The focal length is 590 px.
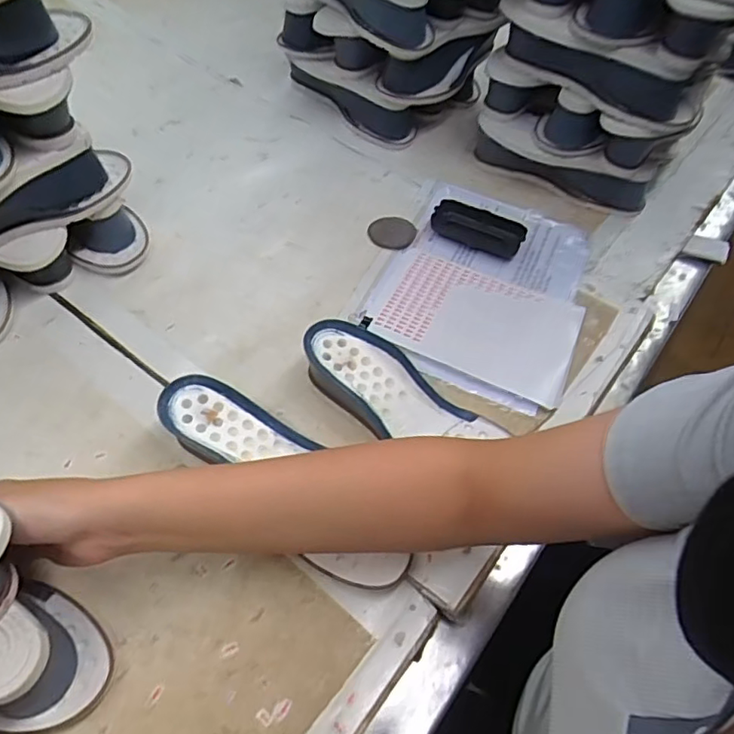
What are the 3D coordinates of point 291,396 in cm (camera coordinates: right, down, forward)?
(-7.2, 2.8, 55.9)

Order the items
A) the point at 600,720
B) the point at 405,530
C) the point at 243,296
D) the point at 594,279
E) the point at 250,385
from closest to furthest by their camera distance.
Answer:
the point at 600,720, the point at 405,530, the point at 250,385, the point at 243,296, the point at 594,279

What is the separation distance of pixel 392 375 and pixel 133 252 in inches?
13.05

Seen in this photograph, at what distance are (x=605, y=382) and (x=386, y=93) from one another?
472 millimetres

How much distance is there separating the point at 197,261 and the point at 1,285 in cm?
19.3

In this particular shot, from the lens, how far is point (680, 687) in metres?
0.237

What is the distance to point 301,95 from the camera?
892 millimetres

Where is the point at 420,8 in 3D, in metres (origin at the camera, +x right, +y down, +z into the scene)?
(0.064, -0.430, 0.703)

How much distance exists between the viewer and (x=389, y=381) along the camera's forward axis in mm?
533

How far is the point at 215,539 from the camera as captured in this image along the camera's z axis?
376 mm

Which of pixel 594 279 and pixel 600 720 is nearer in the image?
pixel 600 720

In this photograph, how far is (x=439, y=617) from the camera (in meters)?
0.463

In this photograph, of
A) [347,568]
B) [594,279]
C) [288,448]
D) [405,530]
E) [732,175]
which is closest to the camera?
[405,530]

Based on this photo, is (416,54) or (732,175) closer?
(416,54)

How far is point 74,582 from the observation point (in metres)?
0.436

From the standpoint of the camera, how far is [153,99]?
2.801 feet

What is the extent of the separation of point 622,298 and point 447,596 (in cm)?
40.9

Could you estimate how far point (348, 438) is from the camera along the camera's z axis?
21.18 inches

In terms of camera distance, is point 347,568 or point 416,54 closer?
point 347,568

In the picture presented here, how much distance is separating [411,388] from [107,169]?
400 millimetres

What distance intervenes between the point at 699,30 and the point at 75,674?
2.506ft

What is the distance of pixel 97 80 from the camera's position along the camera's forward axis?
0.858 m

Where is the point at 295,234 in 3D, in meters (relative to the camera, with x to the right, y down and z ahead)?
(-0.085, -0.158, 0.701)
